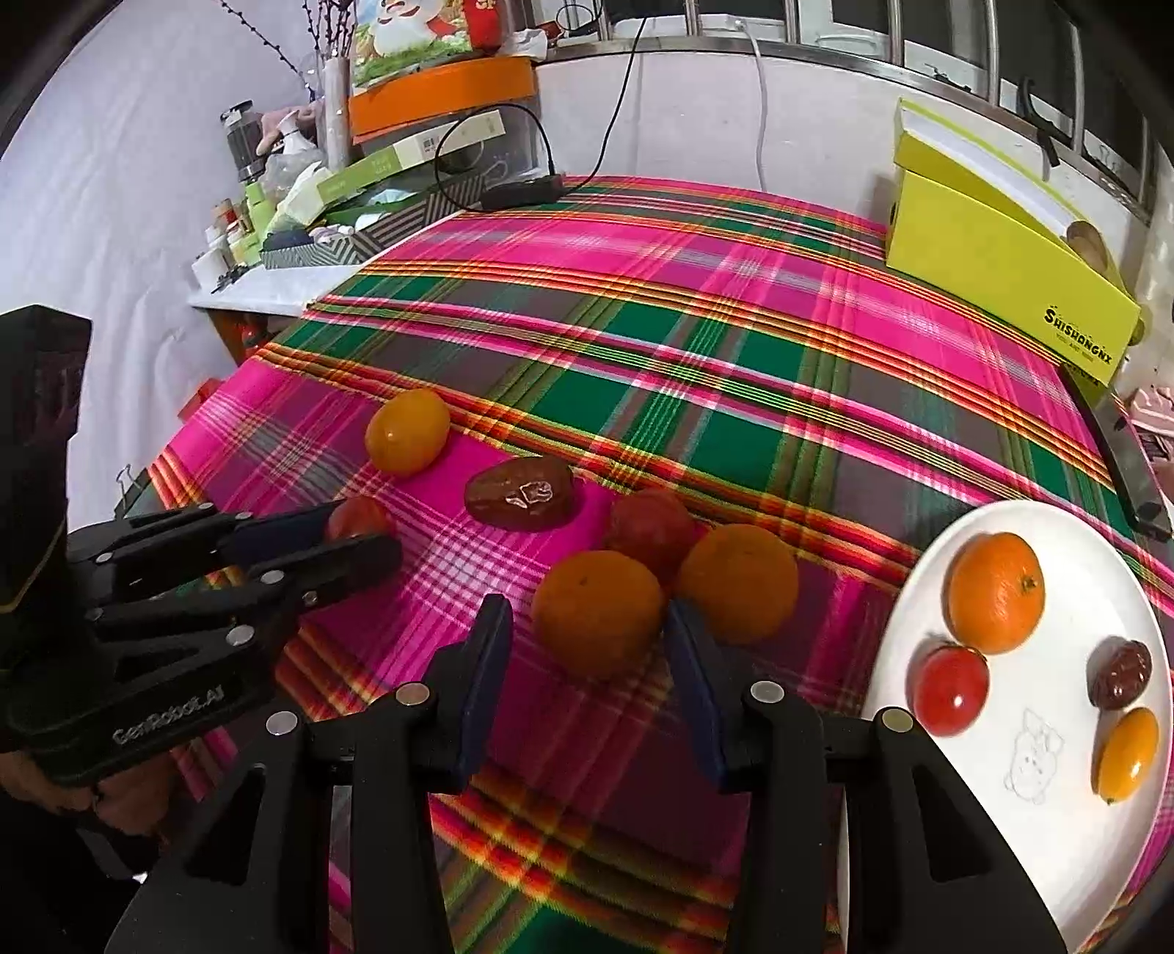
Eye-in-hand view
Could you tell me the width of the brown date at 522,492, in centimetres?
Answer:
Around 2.6 centimetres, I'd say.
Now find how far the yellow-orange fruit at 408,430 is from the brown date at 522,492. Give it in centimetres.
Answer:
They're about 5.9 centimetres apart.
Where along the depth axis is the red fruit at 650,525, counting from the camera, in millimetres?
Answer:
I'd say 136 millimetres.
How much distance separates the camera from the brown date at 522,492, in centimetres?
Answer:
The depth is 15.0 centimetres.
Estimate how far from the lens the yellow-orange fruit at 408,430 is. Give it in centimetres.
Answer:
Somewhere near 17.1 centimetres.
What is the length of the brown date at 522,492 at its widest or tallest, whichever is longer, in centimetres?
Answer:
Probably 4.1 centimetres.
